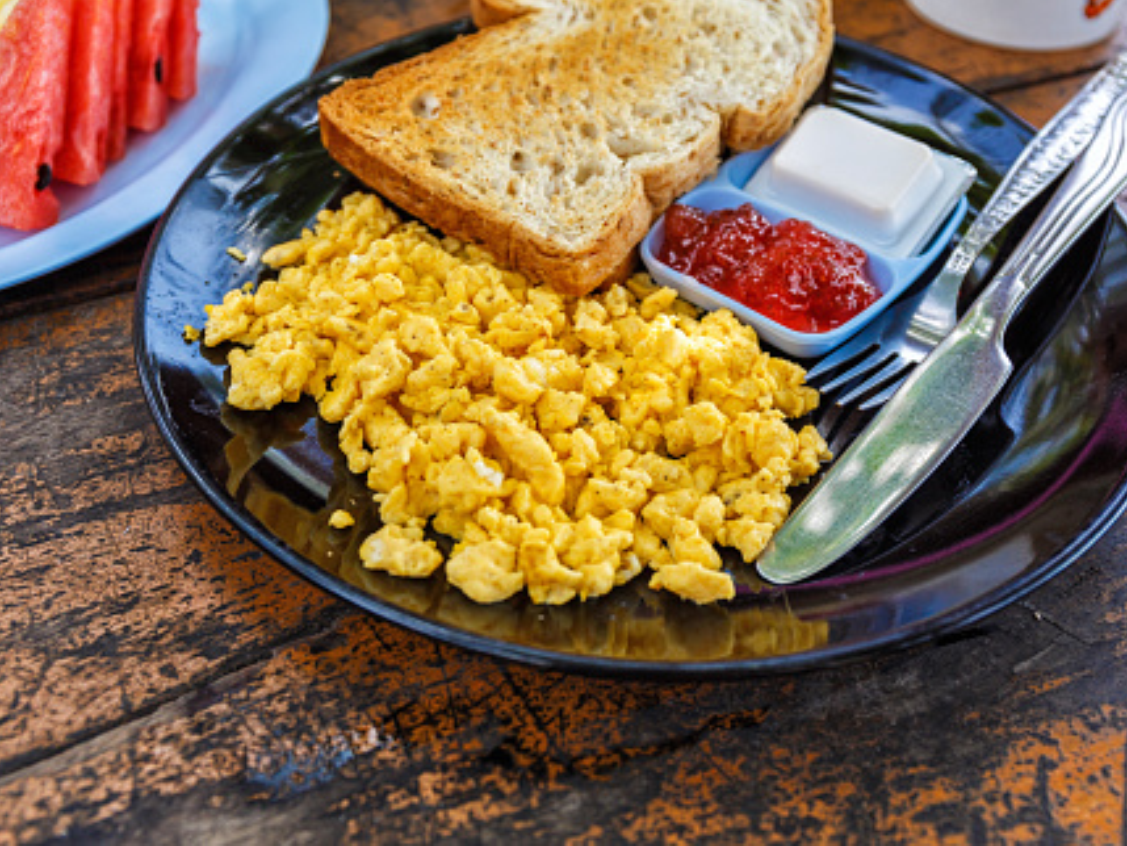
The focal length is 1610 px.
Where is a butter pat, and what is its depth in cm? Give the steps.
Position in the image: (862, 179)
Edge pixels: (768, 158), (954, 200)
Apparent size = √((954 − 768)² + (200 − 158)²) = 191 px
True size ≈ 5.2 cm
Depth = focal length × true size ÷ apparent size = 1610 × 5.2 ÷ 191 = 43.8 cm
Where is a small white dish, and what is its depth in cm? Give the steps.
Position in the image: (881, 256)
Edge pixels: (642, 258), (952, 237)
Apparent size = √((952 − 642)² + (258 − 237)²) = 311 px
True size ≈ 8.3 cm
Depth = focal length × true size ÷ apparent size = 1610 × 8.3 ÷ 311 = 43.0 cm
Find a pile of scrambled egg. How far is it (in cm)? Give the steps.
Position in the image: (521, 411)
Edge pixels: (211, 306), (789, 505)
Apparent size = √((789 − 211)² + (505 − 306)²) = 611 px
True size ≈ 14.4 cm
Depth = focal length × true size ÷ apparent size = 1610 × 14.4 ÷ 611 = 37.9 cm
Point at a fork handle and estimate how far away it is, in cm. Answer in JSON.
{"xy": [1038, 166], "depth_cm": 43.1}
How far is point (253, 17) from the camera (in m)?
0.52
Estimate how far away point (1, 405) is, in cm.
41.3
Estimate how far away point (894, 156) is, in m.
0.43
